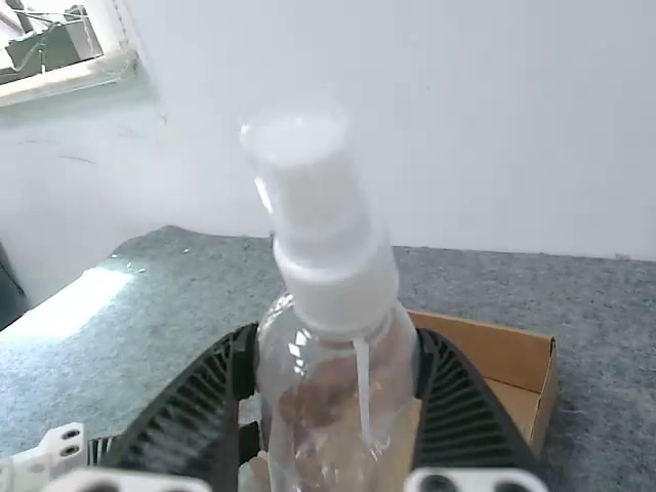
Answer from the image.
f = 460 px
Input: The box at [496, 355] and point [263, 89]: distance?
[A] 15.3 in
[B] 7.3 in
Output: A
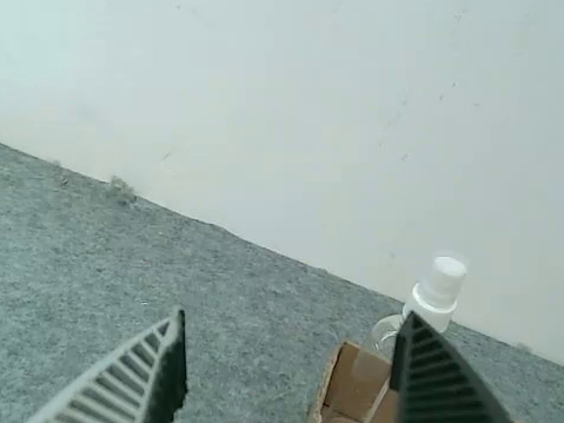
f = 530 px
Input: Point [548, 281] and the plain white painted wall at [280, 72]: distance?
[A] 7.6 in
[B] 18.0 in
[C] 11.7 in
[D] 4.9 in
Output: C
